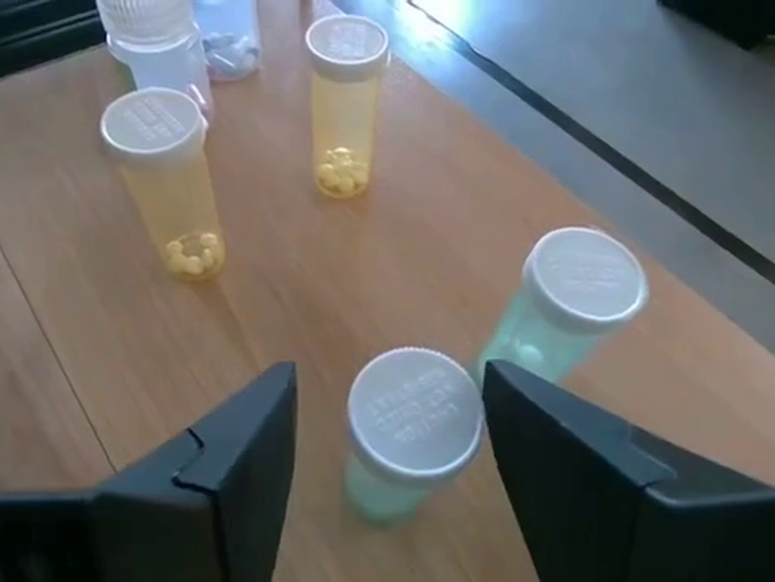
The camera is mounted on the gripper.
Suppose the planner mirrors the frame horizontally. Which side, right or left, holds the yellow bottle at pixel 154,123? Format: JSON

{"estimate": "right"}

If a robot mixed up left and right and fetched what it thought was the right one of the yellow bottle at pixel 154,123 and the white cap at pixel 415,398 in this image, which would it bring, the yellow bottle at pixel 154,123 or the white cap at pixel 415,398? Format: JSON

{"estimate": "the yellow bottle"}

